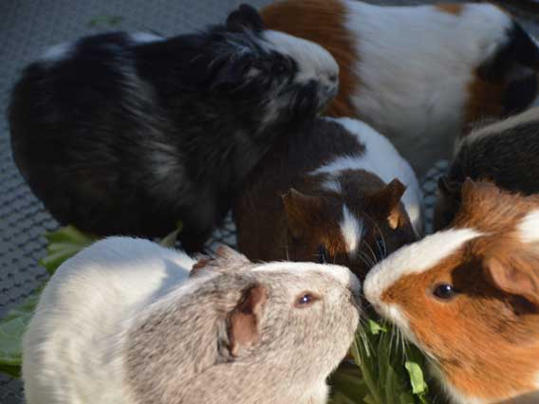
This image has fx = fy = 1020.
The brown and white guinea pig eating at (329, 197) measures 10.9 centimeters across.
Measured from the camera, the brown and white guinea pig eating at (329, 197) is 56.3 centimeters away.
